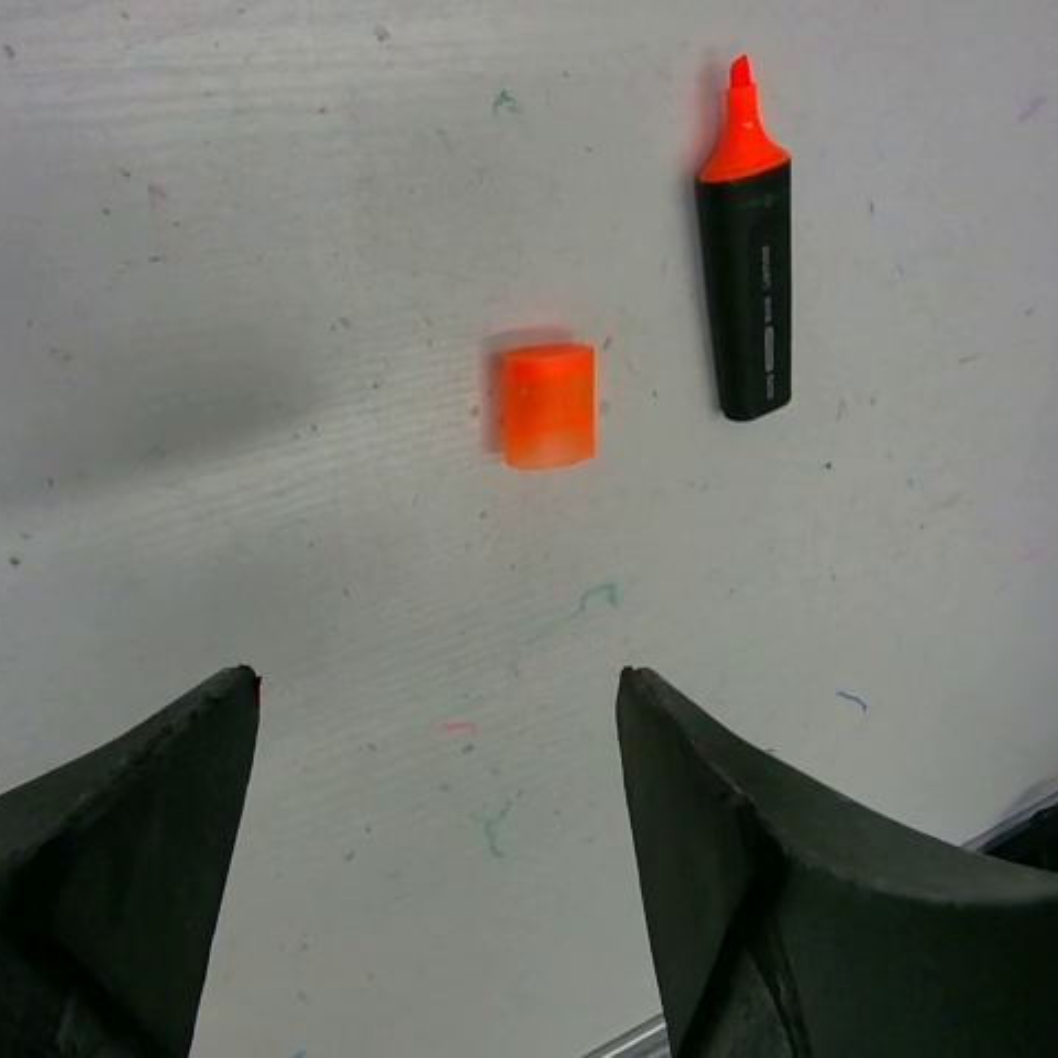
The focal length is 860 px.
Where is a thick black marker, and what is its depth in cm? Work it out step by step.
Location: (743, 181)
Endpoints: (743, 56), (743, 419)
Apparent span = 419 - 56 = 363 px
True span: about 9.9 cm
Distance from the camera = focal length * true span / apparent span = 860 * 9.9 / 363 = 23.5 cm
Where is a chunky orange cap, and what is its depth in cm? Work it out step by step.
Location: (549, 380)
Endpoints: (547, 347), (547, 468)
Apparent span = 468 - 347 = 121 px
True span: about 3.2 cm
Distance from the camera = focal length * true span / apparent span = 860 * 3.2 / 121 = 22.7 cm
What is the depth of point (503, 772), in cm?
28.9
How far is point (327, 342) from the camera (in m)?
0.21
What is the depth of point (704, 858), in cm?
9.9
